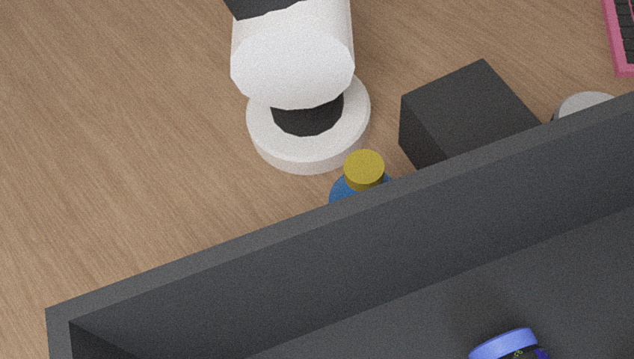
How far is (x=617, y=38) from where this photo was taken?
631 mm

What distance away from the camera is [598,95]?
56.9cm

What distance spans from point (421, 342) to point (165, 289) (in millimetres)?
269

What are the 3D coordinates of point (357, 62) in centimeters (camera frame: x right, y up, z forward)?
(5.1, 14.7, 67.0)

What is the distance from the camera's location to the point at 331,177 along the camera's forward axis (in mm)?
591

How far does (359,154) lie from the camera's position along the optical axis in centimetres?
39.6

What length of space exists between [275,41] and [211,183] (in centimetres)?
22.5

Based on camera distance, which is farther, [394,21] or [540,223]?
[394,21]

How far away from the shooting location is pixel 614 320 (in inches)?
19.14

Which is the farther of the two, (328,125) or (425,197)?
(328,125)

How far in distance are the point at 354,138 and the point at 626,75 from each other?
1.074 feet

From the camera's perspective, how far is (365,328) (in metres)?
0.504

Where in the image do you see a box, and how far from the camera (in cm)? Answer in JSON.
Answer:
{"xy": [460, 114], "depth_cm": 51.0}

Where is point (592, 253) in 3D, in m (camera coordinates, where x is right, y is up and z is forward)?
(0.268, -0.072, 0.518)

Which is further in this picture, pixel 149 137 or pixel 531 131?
pixel 149 137

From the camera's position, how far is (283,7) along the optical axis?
42.4 centimetres

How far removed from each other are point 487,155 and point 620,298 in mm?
268

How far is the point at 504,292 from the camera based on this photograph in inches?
20.00
